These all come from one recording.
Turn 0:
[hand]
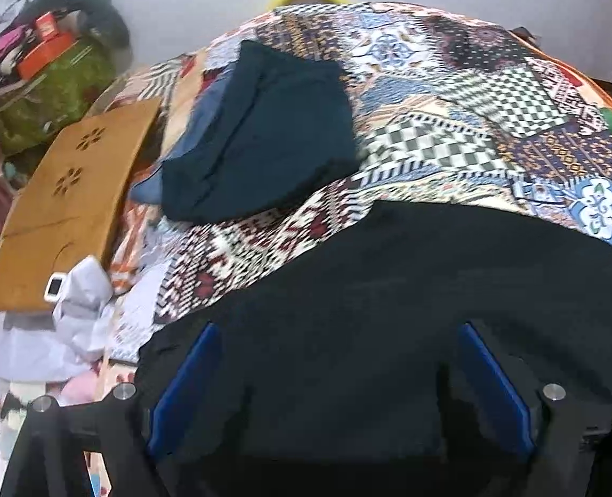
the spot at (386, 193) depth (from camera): 10.7 inches.
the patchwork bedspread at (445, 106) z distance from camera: 14.5 inches.
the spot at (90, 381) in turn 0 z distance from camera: 13.9 inches.
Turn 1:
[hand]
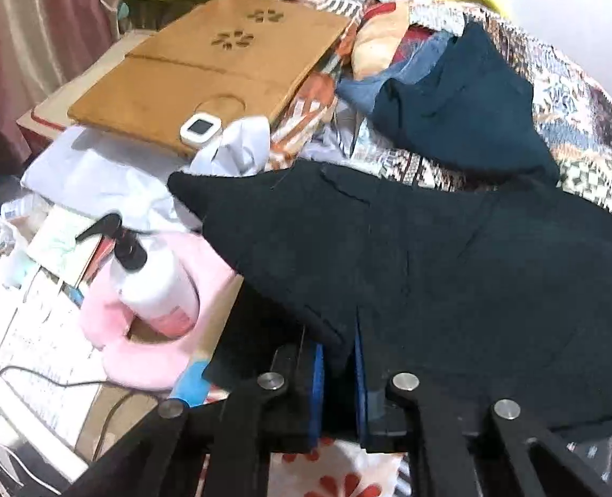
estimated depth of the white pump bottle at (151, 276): 10.2 inches.
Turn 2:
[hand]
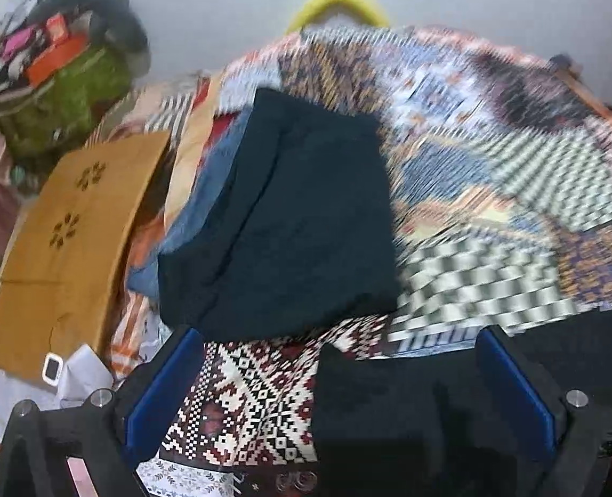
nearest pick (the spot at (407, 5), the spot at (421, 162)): The spot at (421, 162).
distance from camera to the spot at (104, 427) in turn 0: 2.3 inches.
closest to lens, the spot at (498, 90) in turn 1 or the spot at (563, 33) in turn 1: The spot at (498, 90) in turn 1.
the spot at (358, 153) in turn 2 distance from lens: 15.9 inches.
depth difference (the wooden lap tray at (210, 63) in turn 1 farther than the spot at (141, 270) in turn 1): 7.5 inches.
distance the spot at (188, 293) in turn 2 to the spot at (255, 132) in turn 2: 8.4 inches.
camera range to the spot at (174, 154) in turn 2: 23.0 inches.
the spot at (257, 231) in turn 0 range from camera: 15.3 inches.
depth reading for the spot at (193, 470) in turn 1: 2.4 inches.
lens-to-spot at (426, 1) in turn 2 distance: 39.7 inches.
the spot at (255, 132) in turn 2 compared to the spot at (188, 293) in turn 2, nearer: The spot at (188, 293) in turn 2.
